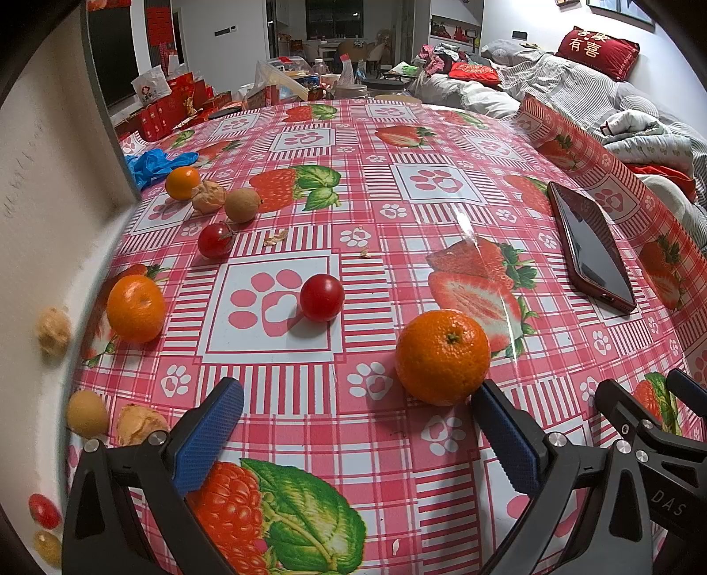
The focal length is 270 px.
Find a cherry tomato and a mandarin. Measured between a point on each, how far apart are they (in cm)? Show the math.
Cherry tomato: pixel (322, 292), depth ≈ 12.6 cm
Mandarin: pixel (442, 354), depth ≈ 9.3 cm
Gap in the image plane ≈ 5.2 cm
Depth gap = 12.6 - 9.3 = 3.3 cm
Straight-line distance = sqrt(gap in the image plane^2 + depth gap^2) = sqrt(5.2^2 + 3.3^2) = 6.2 cm
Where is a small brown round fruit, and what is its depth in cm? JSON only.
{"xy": [241, 204], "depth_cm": 17.1}
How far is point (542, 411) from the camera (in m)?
0.105
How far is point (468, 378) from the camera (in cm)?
9.2
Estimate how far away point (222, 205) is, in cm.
20.1
